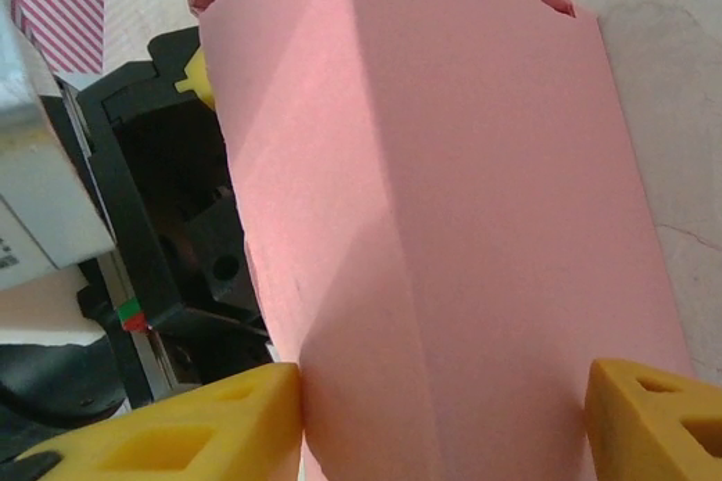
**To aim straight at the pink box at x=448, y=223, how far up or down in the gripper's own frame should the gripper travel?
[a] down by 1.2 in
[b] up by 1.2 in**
[b]

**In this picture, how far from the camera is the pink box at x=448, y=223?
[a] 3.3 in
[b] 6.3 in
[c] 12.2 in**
[a]

